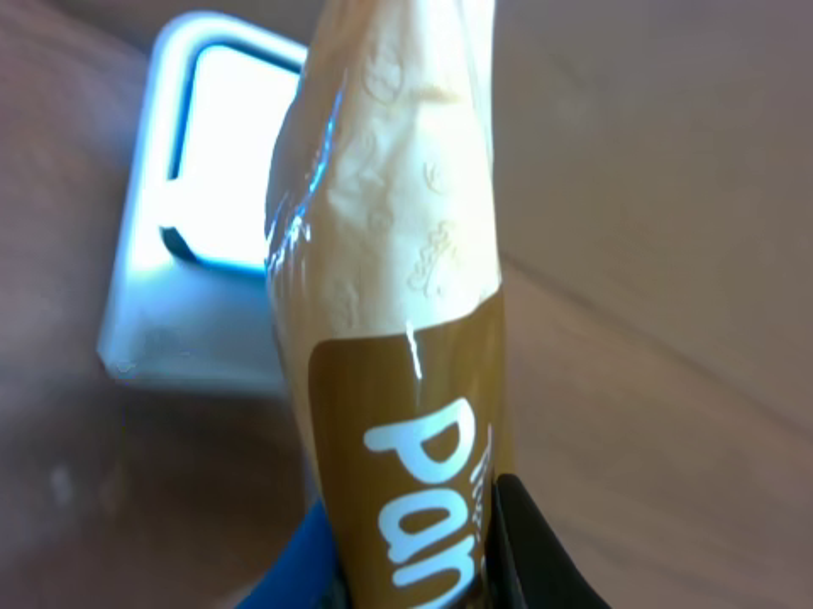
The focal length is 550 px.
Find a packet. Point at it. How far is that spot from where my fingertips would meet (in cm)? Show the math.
Where the fingertips would meet: at (434, 503), depth ≈ 9.5 cm
Packet: at (381, 234), depth ≈ 6.3 cm
Forward = object depth - fingertip depth = 6.3 - 9.5 = -3.2 cm
Right of the fingertips ≈ -0.6 cm
Down from the fingertips ≈ -4.3 cm
Straight-line distance = √(forward² + right² + down²) = √((-3.2)² + (-0.6)² + (-4.3)²) = 5.4 cm
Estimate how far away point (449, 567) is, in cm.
7.1
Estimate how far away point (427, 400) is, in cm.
6.5
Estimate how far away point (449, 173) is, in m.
0.07
